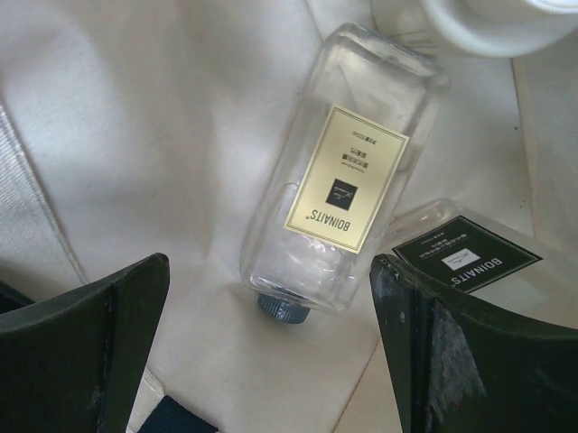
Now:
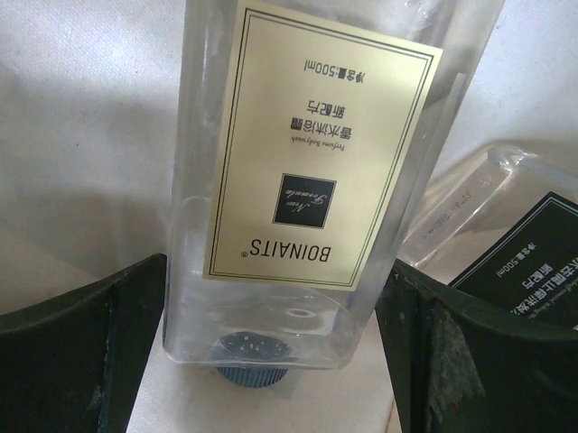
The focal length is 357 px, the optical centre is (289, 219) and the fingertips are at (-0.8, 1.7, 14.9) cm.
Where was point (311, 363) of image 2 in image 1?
[324, 303]
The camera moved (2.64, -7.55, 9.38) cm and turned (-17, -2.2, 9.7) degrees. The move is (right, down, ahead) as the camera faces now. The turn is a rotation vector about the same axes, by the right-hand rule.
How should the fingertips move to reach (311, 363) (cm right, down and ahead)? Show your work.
Match in image 1: (324, 303)
Lens distortion: small
Corrected for the turn = (324, 303) rotated by (17, 2.2, -9.7) degrees = (342, 188)
Parallax in y = 188 - 363 = -175 px
Pixels from centre = 188 - 219 = -31 px
Depth = (focal length * move down - pixels from centre * move ahead) / parallax = (357 * (-7.55) - (-31) * 9.38) / (-175) = (-2695.35 - (-290.78)) / (-175) = -2404.57 / (-175) = 13.7 cm
Right of the camera = (x - centre x) * depth / focal length = (311 - 289) * 13.7 / 357 = 0.8 cm
Down from the camera = (y - centre y) * depth / focal length = (363 - 219) * 13.7 / 357 = 5.5 cm
From the fingertips = (right, down, depth) - fingertips = (0.8, 5.5, 13.7) - (-0.8, 1.7, 14.9) = (1.6, 3.8, -1.2) cm
Between the fingers? maybe
